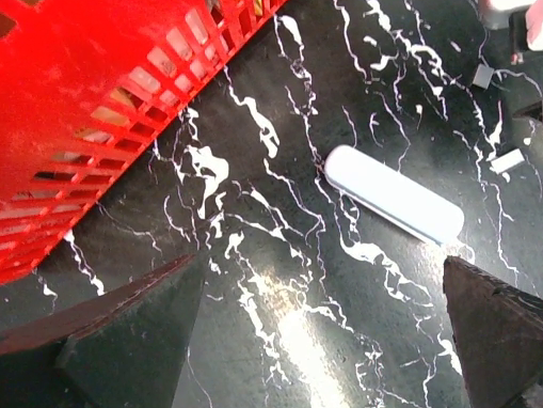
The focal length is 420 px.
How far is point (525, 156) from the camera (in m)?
0.333
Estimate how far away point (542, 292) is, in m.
0.329
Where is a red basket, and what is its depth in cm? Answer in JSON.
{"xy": [105, 40], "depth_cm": 18.7}
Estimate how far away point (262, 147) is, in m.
0.334
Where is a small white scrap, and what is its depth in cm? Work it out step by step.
Position in the image: (512, 158)
Opposite edges: (491, 169), (522, 154)
Span in pixels = √((522 − 491)² + (169 − 154)²) = 34 px
Physical span ≈ 2.7 cm
Depth = focal length × physical span ÷ span in pixels = 420 × 2.7 ÷ 34 = 33.4 cm
